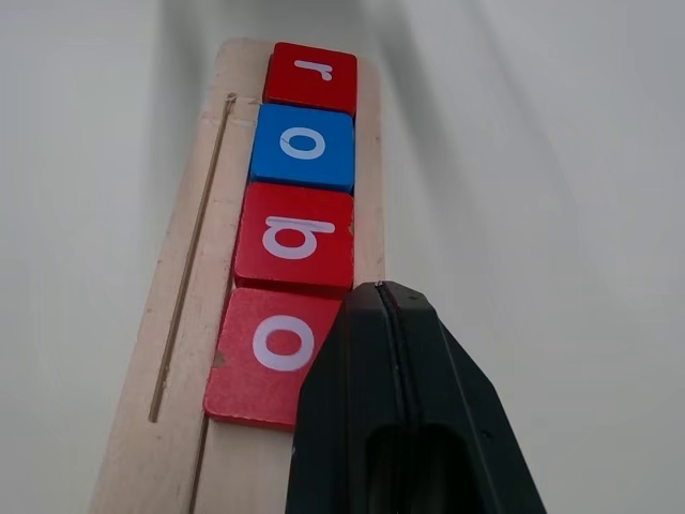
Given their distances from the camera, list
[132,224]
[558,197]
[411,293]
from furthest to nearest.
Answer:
[558,197] → [132,224] → [411,293]

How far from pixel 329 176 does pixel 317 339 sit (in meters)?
0.05

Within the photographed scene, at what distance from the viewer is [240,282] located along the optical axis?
10.9cm

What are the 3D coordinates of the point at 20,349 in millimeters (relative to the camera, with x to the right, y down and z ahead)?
(-77, 23, 101)

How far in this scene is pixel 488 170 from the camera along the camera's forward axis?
15.7cm

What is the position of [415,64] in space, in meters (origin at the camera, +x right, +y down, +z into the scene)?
(0.033, -0.081, 0.177)

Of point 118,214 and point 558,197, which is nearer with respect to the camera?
point 118,214

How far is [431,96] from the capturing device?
0.17m

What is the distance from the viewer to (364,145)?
143mm

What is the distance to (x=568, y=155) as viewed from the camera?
169mm

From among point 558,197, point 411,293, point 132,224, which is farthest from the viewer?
point 558,197

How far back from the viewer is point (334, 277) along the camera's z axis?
0.11 m

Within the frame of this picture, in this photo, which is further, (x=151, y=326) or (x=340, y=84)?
(x=340, y=84)

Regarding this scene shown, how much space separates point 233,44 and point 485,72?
10.7 cm

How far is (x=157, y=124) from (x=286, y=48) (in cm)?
5.3

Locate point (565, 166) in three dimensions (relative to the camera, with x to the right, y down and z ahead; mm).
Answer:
(89, -36, 165)

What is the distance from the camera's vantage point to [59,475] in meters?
0.09

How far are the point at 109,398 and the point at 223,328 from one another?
32 millimetres

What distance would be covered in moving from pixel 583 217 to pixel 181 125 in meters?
0.15

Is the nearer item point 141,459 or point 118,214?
point 141,459

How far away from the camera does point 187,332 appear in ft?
0.33

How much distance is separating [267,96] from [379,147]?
0.04 m

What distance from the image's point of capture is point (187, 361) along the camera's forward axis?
97 millimetres
